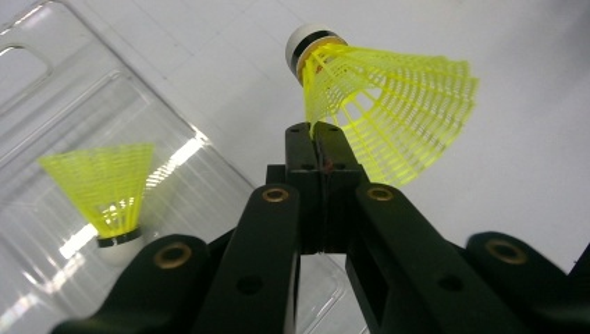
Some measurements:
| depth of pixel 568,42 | 11.0 inches |
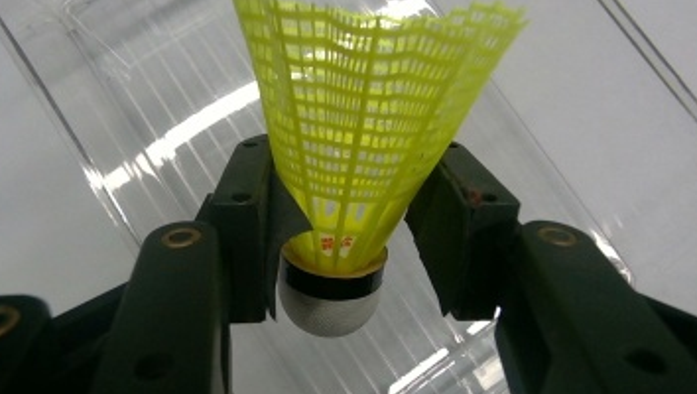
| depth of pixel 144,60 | 7.6 inches |
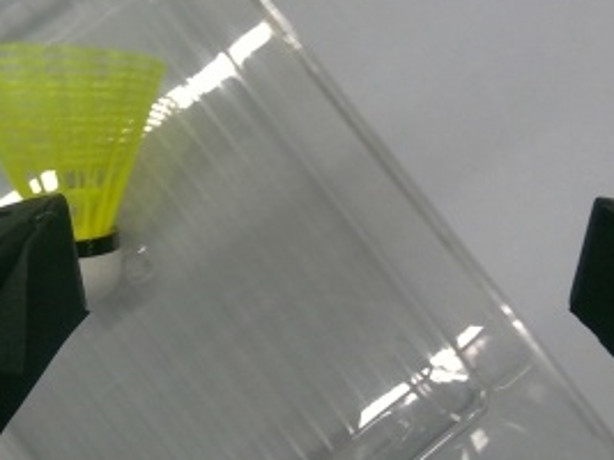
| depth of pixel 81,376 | 7.3 inches |
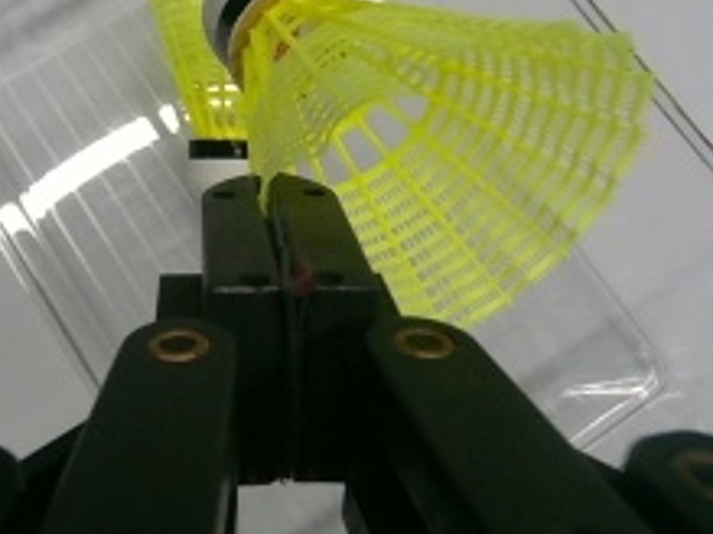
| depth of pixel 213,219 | 4.2 inches |
